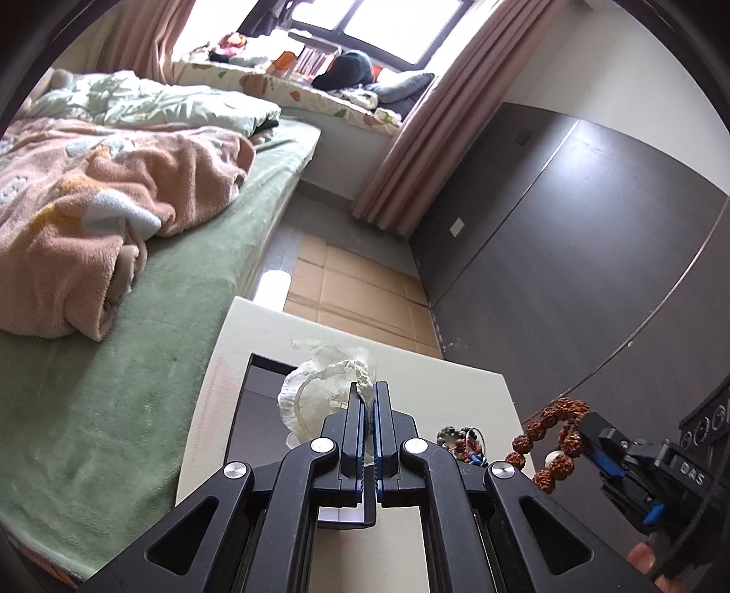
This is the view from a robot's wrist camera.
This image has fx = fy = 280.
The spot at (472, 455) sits 276 mm from the camera.
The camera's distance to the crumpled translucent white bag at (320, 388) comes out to 124 mm.
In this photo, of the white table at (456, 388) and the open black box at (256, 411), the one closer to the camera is the open black box.
